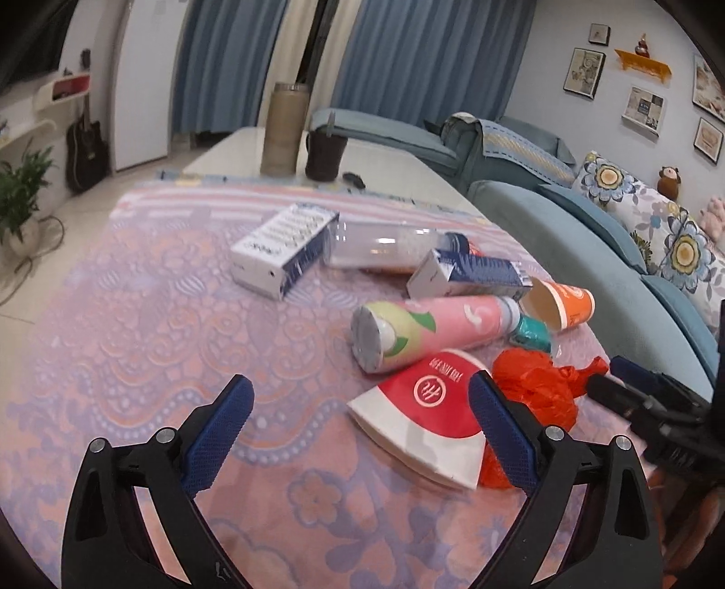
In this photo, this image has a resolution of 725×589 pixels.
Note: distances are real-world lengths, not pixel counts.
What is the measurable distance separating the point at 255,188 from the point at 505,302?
396 millimetres

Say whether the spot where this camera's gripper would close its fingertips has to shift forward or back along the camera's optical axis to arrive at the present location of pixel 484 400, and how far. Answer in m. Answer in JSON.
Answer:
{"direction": "back", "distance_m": 0.035}

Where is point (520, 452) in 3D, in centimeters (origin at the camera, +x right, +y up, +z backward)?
(4.7, -4.5, -6.5)

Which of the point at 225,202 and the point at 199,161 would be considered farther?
the point at 199,161

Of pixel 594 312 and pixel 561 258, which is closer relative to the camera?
pixel 594 312

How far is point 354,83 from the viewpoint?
168.3 centimetres

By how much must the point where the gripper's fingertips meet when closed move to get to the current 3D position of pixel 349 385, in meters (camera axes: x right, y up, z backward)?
(-0.009, -0.025, -0.060)

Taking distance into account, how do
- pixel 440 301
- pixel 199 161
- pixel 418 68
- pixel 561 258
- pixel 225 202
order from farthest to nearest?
pixel 418 68
pixel 561 258
pixel 199 161
pixel 225 202
pixel 440 301

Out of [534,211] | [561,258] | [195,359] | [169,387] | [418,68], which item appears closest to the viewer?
[169,387]

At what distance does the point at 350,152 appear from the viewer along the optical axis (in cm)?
76.3

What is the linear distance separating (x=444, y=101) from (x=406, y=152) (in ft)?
4.585

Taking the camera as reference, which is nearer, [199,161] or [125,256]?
[125,256]

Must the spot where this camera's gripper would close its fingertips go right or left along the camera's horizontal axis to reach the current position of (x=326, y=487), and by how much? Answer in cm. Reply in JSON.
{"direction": "left", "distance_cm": 2.0}

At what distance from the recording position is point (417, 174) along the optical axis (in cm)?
74.7

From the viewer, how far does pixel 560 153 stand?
4.376ft

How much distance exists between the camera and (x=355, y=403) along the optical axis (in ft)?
0.537

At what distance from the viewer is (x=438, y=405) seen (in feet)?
0.520

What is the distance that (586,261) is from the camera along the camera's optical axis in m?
0.605

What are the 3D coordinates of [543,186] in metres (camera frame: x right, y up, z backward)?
(0.876, 0.552, -1.067)

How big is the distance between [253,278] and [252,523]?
0.187 meters

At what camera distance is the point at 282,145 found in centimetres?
42.8

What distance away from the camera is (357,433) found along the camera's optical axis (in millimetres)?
164

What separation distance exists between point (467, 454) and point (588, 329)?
0.352m

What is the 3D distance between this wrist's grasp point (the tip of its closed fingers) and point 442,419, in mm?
66

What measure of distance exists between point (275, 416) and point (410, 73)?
2425mm

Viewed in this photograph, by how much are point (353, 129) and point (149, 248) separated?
41.67 inches

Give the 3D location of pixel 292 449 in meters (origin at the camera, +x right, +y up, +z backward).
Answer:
(-0.041, -0.088, -0.145)
